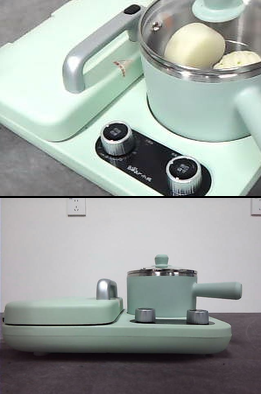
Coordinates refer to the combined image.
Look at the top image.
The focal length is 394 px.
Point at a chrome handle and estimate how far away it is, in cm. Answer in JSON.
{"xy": [93, 46], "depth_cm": 42.6}
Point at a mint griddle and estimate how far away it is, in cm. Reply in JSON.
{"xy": [51, 74], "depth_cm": 46.0}
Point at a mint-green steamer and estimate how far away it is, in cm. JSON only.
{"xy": [218, 96], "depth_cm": 35.8}
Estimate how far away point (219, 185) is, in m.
0.37
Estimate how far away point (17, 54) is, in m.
0.50
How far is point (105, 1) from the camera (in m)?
0.55
